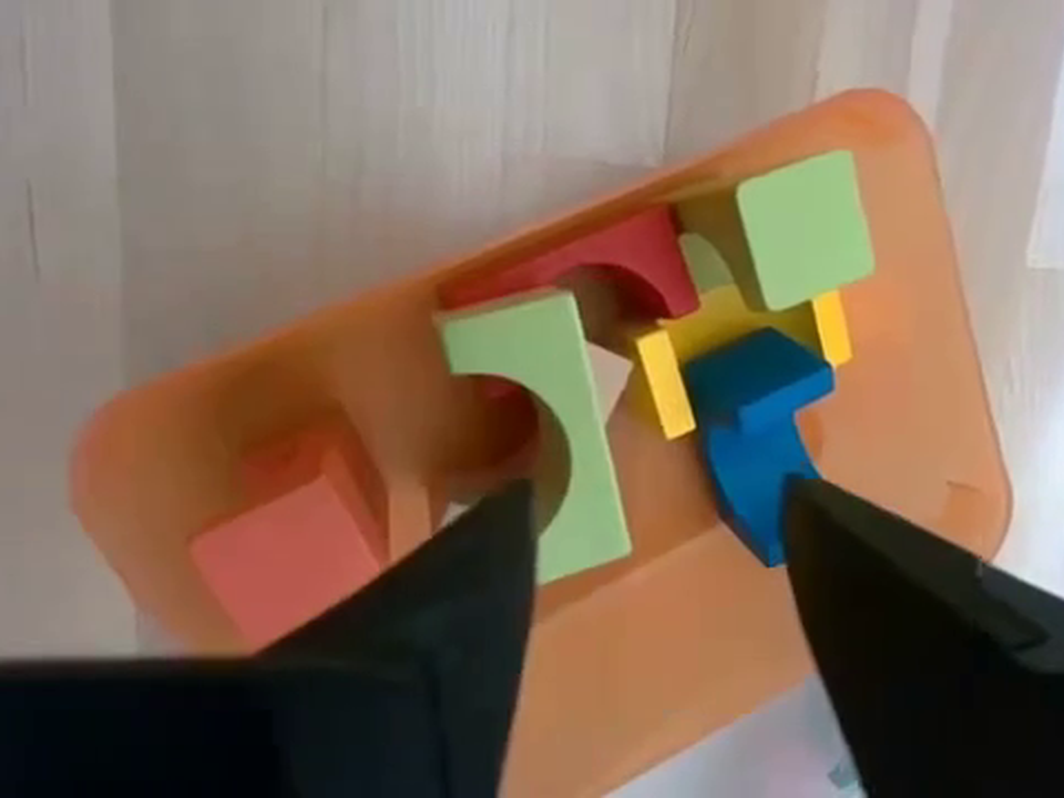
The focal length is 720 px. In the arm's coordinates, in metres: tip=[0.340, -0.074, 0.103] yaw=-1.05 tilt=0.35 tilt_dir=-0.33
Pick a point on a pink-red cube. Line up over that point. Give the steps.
Pink-red cube: pixel (284, 544)
Going straight down, the gripper lands at: (580, 455)
Error right in the image: about -0.060 m
Error up in the image: about -0.015 m
Image right, in the arm's axes = (cos(yaw), sin(yaw)) = (cos(-1.05), sin(-1.05)) = (0.498, -0.867)
Image up, in the arm's axes = (-sin(yaw), cos(yaw)) = (0.867, 0.498)
Move = error right * image right + error up * image up = -0.060 * (0.498, -0.867) + (-0.015) * (0.867, 0.498) = (-0.043, 0.045) m
Goal = tip + move = (0.340, -0.074) + (-0.043, 0.045) = (0.297, -0.029) m
Distance to move = sqrt((-0.043)^2 + 0.045^2) = 0.062 m
Lined up already (within 0.02 m)? 0.062 >= 0.02, so no
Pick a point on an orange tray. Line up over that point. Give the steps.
Orange tray: pixel (174, 446)
Going straight down, the gripper lands at: (580, 455)
Error right in the image: about -0.096 m
Error up in the image: about -0.005 m
Image right, in the arm's axes = (cos(yaw), sin(yaw)) = (cos(-1.05), sin(-1.05)) = (0.498, -0.867)
Image up, in the arm's axes = (-sin(yaw), cos(yaw)) = (0.867, 0.498)
Move = error right * image right + error up * image up = -0.096 * (0.498, -0.867) + (-0.005) * (0.867, 0.498) = (-0.052, 0.081) m
Goal = tip + move = (0.340, -0.074) + (-0.052, 0.081) = (0.288, 0.007) m
Distance to move = sqrt((-0.052)^2 + 0.081^2) = 0.096 m
Lined up already (within 0.02 m)? 0.096 >= 0.02, so no
